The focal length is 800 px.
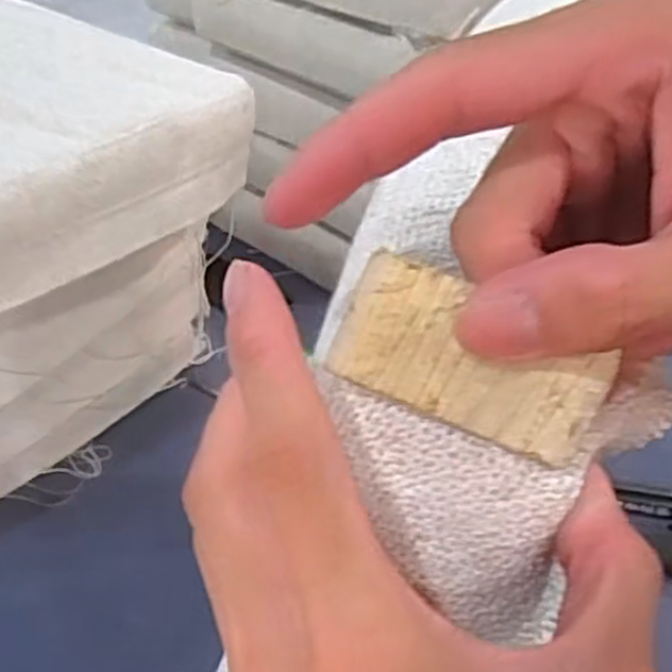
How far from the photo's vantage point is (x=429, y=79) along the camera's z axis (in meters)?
0.181

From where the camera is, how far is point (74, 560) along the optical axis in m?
0.740

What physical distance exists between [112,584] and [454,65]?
67.9 cm

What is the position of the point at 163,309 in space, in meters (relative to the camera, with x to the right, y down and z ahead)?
(-0.187, -0.027, 0.860)

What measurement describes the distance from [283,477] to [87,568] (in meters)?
0.664

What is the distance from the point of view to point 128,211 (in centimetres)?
67.8

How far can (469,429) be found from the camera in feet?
0.638

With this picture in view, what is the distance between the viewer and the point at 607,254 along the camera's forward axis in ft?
0.587

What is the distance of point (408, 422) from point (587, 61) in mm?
82

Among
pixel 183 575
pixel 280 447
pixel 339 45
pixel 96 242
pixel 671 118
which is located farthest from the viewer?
pixel 339 45

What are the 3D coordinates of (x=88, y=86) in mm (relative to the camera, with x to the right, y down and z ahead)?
(-221, -217, 726)

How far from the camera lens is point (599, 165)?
203mm

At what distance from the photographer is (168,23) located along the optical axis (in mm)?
1185

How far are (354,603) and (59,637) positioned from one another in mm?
640

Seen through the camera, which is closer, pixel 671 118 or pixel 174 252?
pixel 671 118

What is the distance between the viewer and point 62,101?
0.694 metres

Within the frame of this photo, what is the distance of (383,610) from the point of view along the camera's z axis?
0.483 feet

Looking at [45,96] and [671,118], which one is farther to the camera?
[45,96]

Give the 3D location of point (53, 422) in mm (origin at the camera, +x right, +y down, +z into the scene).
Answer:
(-280, 85, 761)

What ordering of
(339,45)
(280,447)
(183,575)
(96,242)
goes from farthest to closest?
(339,45) → (183,575) → (96,242) → (280,447)

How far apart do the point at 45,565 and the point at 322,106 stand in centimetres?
64.5

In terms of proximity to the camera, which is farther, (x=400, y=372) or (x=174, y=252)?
(x=174, y=252)

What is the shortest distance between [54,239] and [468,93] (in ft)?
1.665
